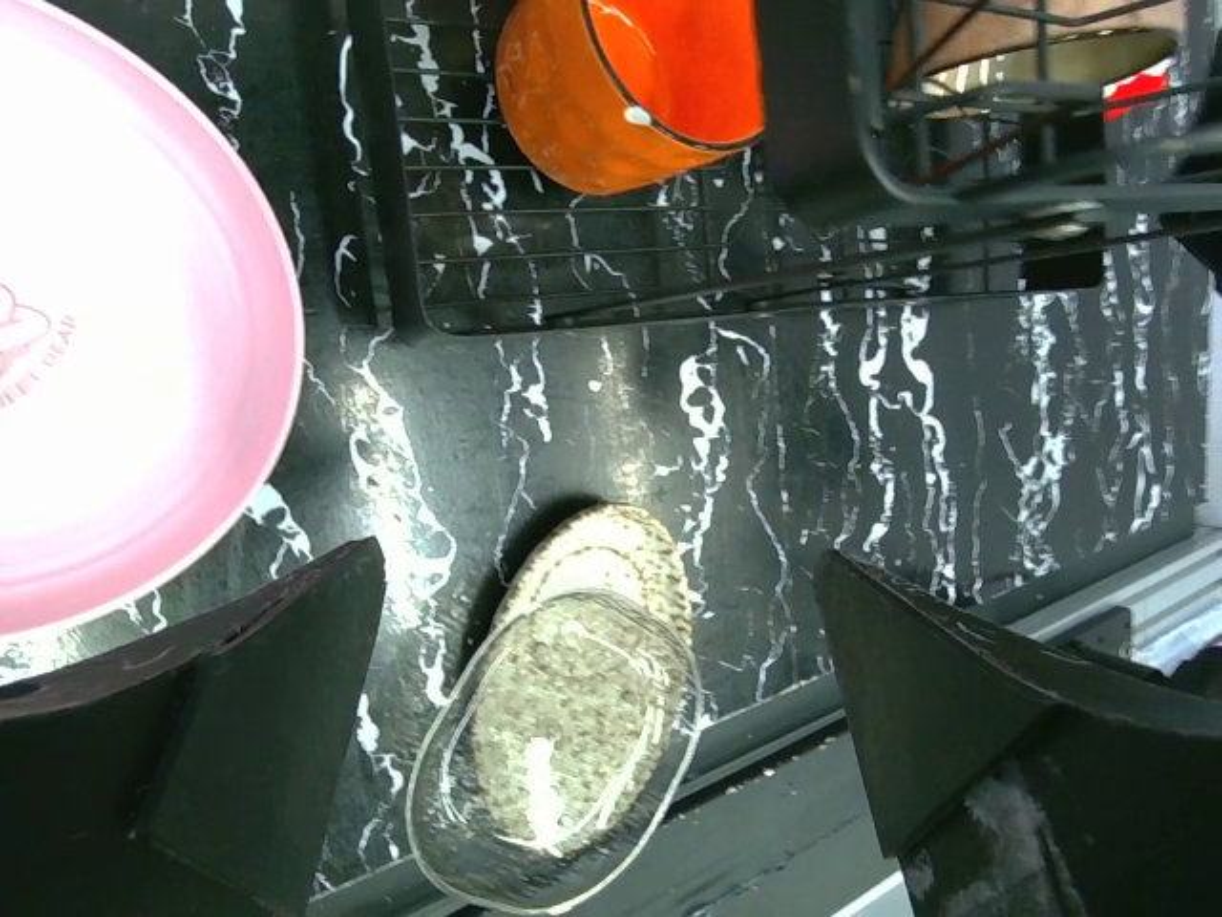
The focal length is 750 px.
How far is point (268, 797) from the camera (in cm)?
9.7
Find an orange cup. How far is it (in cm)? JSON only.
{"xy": [625, 94], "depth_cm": 22.8}
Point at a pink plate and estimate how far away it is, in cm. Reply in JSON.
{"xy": [149, 300], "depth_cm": 25.8}
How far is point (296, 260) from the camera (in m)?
0.286
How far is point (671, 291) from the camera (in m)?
0.365
